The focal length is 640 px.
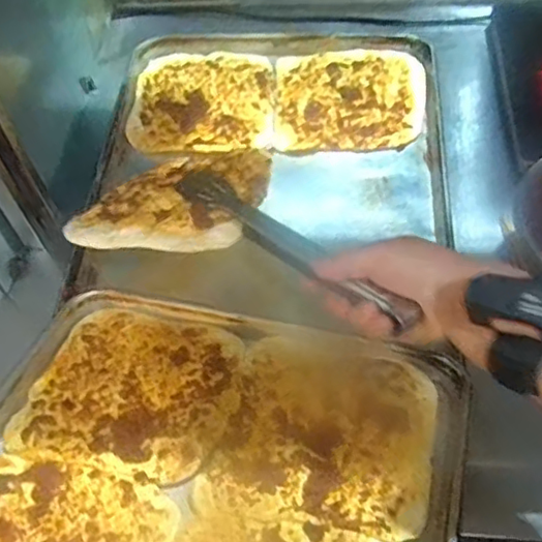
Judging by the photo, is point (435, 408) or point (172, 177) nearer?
point (435, 408)

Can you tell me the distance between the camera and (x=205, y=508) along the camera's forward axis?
48.9cm

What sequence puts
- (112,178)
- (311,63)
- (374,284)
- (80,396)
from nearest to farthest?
(374,284)
(80,396)
(112,178)
(311,63)

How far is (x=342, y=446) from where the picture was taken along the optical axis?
1.735ft

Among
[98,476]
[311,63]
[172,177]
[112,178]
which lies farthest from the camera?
[311,63]

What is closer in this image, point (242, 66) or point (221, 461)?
point (221, 461)

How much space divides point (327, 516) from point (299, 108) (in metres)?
0.53

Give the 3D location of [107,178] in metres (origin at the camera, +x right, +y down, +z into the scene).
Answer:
(-0.195, -0.108, 0.776)

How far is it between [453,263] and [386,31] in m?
0.56

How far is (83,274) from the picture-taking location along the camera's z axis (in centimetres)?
71.2

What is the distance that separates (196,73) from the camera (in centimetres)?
88.8

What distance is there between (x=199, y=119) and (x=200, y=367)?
38.0 centimetres

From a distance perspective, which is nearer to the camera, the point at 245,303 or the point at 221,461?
the point at 221,461

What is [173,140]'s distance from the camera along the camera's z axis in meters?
0.81

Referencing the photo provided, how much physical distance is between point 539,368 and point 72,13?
777mm

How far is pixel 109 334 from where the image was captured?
24.98 inches

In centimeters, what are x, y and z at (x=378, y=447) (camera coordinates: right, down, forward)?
(9.1, 14.9, 52.4)

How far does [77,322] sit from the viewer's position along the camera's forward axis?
0.65 m

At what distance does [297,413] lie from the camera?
0.55 metres

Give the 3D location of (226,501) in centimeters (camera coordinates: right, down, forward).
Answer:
(-3.6, 18.3, 49.3)

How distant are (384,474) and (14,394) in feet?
1.12

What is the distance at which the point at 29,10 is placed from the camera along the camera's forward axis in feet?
2.82

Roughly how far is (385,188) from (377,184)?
0.039ft
